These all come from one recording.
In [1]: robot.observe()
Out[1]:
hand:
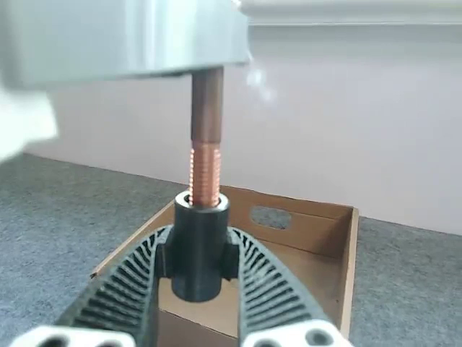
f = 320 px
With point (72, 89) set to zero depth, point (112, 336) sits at -500 mm.
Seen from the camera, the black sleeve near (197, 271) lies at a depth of 111 mm.
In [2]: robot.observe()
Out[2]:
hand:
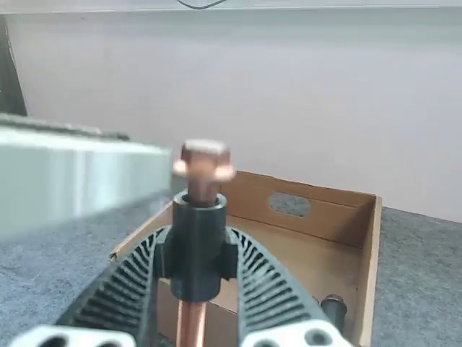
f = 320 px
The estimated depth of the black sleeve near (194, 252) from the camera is 110 mm.
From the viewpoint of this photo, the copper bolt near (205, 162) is 101 mm away.
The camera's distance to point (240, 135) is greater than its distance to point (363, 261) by 164 mm.
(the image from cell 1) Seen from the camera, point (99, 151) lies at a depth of 606 mm.
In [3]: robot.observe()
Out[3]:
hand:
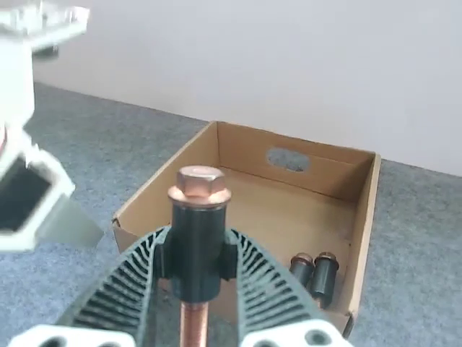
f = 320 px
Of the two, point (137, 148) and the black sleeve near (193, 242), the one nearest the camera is the black sleeve near (193, 242).
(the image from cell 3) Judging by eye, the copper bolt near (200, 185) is 105 mm from the camera.
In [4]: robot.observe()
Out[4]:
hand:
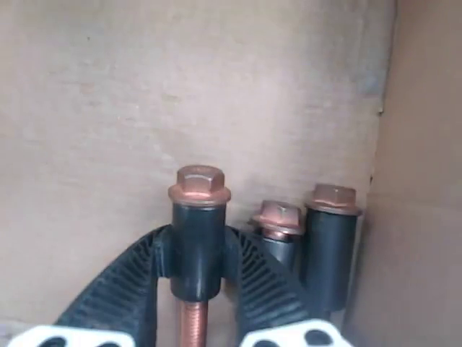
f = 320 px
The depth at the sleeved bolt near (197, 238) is 109 mm.
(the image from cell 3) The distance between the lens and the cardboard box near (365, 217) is 270 mm.
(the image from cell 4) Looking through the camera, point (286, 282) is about 94 mm away.
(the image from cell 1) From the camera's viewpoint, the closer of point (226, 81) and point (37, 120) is point (226, 81).
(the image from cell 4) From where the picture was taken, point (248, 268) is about 100 mm away.
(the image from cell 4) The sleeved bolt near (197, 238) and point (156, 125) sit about 62 mm from each other.
